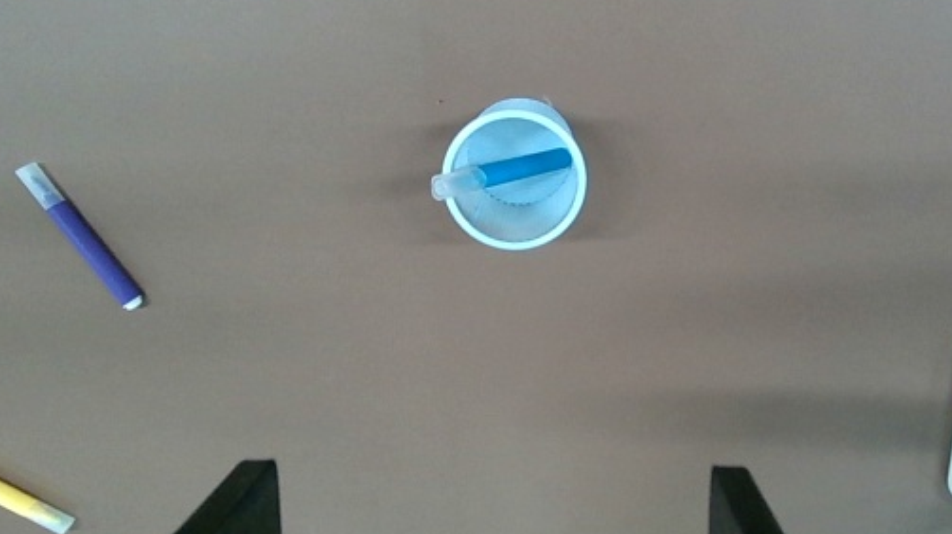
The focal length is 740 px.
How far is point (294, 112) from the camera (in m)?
0.544
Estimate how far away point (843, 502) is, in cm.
63.1
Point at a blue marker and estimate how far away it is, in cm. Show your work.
Location: (35, 177)
Opposite edges: (25, 165), (138, 305)
Size in pixels = √((138 − 25)² + (305 − 165)²) = 180 px
True size ≈ 13.3 cm
Distance from the camera = focal length × true size ÷ size in pixels = 740 × 13.3 ÷ 180 = 54.7 cm
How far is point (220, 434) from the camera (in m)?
0.617
